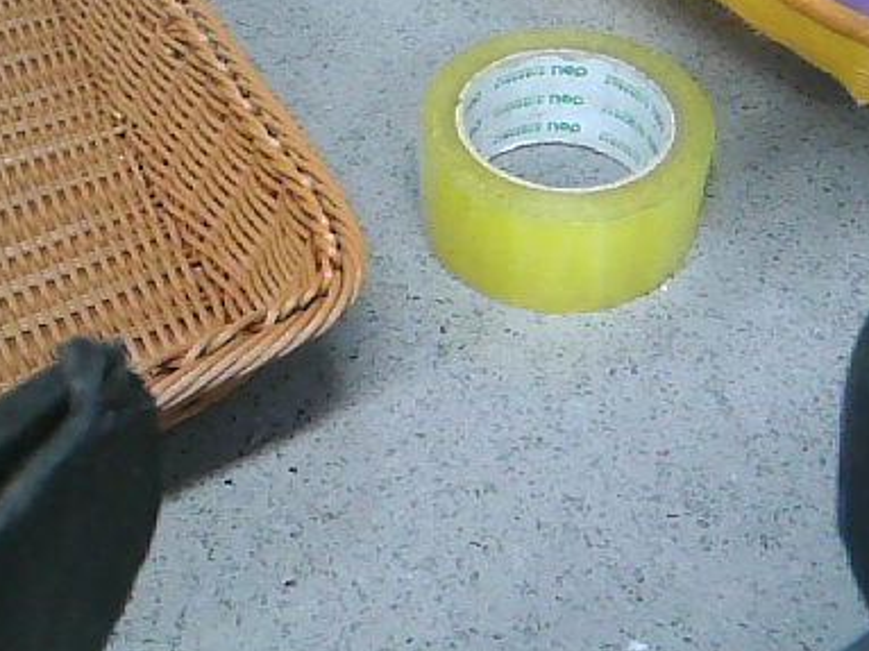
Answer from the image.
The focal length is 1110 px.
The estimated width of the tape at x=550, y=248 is 10.2 centimeters.
